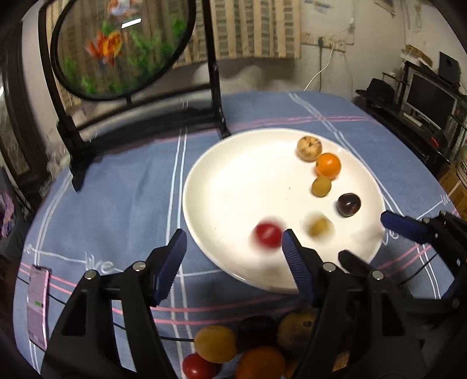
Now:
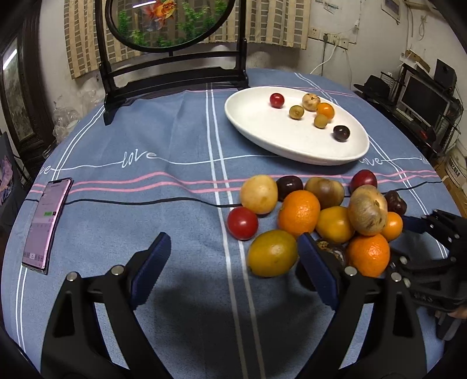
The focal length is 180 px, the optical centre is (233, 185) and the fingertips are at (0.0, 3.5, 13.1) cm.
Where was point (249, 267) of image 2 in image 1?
out of view
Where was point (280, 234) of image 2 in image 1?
out of view
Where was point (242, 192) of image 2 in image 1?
[197, 343]
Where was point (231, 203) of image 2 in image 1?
[191, 338]
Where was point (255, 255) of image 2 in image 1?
out of view
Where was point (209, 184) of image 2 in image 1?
[166, 312]
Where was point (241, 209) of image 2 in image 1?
[196, 358]
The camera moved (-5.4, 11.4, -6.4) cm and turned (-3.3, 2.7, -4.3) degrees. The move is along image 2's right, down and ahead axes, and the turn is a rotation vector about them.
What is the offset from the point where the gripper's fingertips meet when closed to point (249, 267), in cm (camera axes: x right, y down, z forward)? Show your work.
Match in image 1: out of view, so can't triangulate
Depth ≈ 12.9 cm
Right of the camera ≈ 1.3 cm
Down from the camera ≈ 6.4 cm
Offset = (right, down, depth) - fingertips = (1.3, 6.4, 12.9) - (0.0, 3.5, 13.1) = (1.3, 2.9, -0.2) cm
Between the fingers? no
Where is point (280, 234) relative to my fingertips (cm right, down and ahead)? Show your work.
Match in image 1: out of view, so can't triangulate
Depth ≈ 12.9 cm
Right of the camera ≈ 3.6 cm
Down from the camera ≈ 3.7 cm
Offset = (right, down, depth) - fingertips = (3.6, 3.7, 12.9) - (0.0, 3.5, 13.1) = (3.6, 0.2, -0.2) cm
Between the fingers? maybe
